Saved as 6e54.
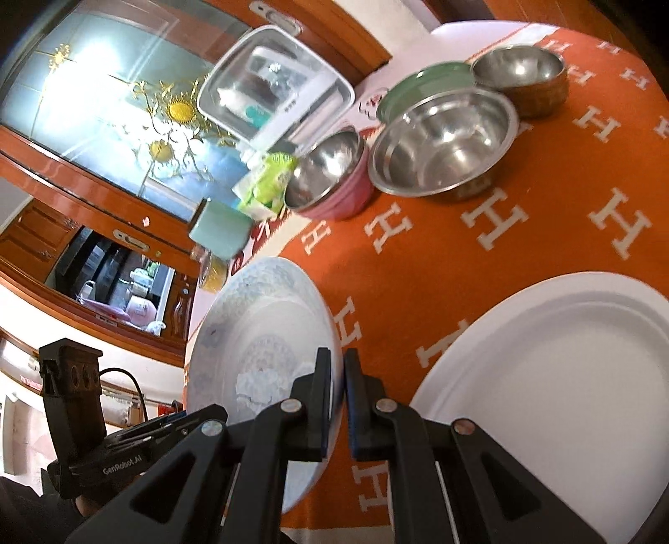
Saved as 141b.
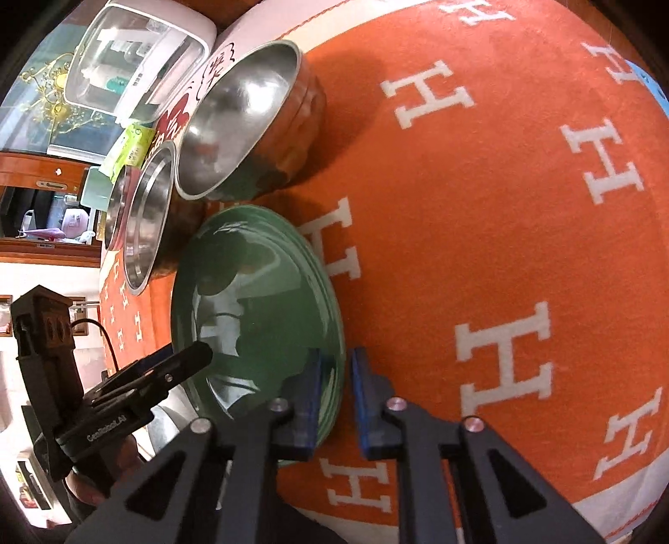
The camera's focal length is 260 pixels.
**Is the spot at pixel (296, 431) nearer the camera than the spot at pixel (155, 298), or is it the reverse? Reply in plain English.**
It's the spot at pixel (296, 431).

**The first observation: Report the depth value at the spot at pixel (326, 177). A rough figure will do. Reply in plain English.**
It's 0.29 meters away.

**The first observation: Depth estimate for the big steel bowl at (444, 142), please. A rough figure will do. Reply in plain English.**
Roughly 0.22 meters.

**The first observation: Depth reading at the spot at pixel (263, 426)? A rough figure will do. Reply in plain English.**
Approximately 0.06 meters.

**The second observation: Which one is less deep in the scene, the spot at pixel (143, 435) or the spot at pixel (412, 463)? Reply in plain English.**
The spot at pixel (412, 463) is in front.

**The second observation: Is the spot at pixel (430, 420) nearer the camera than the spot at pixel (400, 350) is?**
yep

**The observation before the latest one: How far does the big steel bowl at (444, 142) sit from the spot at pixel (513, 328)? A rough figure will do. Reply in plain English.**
~0.20 meters

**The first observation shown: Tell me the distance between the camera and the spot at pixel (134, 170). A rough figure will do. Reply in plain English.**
Close to 0.52 meters.

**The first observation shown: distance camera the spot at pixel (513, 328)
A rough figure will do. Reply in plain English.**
It's about 0.12 meters away.

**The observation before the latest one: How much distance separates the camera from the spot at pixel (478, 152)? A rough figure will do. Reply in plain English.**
The depth is 0.19 meters.

